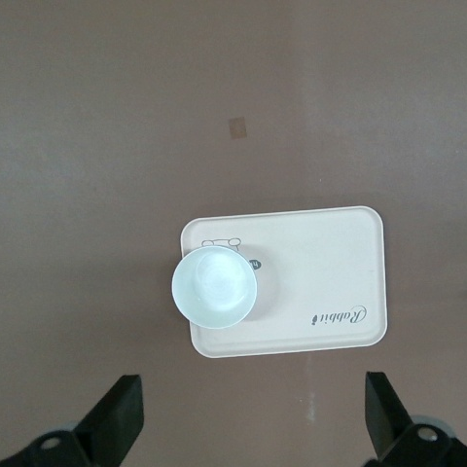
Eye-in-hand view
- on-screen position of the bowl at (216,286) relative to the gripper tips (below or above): above
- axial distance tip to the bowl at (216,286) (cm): 40
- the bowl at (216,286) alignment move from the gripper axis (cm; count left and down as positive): [9, 5]
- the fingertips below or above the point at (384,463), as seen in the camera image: above
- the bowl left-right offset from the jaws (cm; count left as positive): 9
